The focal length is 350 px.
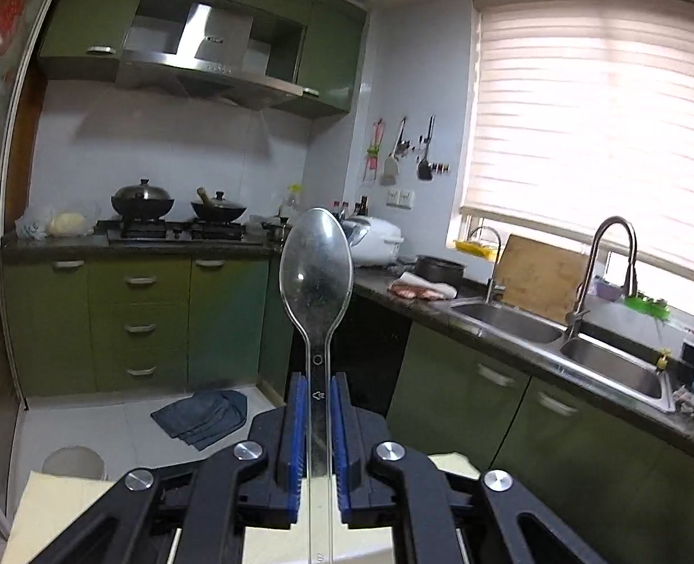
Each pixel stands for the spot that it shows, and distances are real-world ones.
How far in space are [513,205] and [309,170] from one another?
1.370m

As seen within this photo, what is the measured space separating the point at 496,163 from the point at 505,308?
0.677m

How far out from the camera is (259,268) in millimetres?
1641

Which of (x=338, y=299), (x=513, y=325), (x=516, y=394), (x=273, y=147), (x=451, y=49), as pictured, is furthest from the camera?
(x=273, y=147)

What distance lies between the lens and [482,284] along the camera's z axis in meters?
1.401

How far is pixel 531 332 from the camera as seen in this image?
965mm

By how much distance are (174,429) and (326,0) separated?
8.124 feet

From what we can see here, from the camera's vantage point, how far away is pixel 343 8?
65.55 inches

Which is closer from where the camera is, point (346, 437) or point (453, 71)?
point (346, 437)

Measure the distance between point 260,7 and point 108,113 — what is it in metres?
1.000

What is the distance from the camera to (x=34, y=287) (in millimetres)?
971

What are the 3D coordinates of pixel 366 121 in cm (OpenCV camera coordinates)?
(12.9, -96.3, 192.8)

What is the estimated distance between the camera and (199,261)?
1438 mm

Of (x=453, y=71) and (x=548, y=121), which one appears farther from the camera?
(x=453, y=71)

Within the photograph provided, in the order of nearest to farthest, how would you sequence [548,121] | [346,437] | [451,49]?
[346,437], [548,121], [451,49]

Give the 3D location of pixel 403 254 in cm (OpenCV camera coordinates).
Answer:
(29.2, -14.1, 176.2)

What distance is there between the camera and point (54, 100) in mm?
1149

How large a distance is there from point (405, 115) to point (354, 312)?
46.24 inches

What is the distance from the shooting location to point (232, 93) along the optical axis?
5.255 feet

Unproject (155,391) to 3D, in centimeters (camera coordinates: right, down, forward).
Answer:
(-93.5, 53.4, 146.0)

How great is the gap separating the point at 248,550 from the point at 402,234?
1.638 metres

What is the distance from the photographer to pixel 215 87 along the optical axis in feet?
4.922

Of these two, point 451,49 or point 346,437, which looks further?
point 451,49
